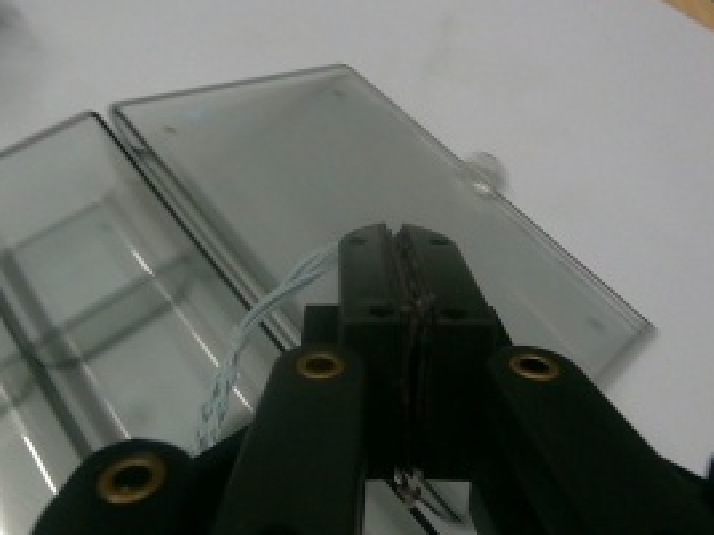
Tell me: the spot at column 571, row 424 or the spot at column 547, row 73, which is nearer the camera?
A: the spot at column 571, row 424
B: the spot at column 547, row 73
A
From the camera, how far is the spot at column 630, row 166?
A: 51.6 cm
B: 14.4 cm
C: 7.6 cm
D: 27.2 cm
D
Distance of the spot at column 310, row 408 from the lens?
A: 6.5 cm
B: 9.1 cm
A
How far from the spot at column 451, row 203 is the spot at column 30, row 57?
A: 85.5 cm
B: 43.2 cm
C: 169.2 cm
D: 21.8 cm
D
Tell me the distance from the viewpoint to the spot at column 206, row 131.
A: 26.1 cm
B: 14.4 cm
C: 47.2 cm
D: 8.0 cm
A
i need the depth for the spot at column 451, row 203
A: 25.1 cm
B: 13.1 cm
A
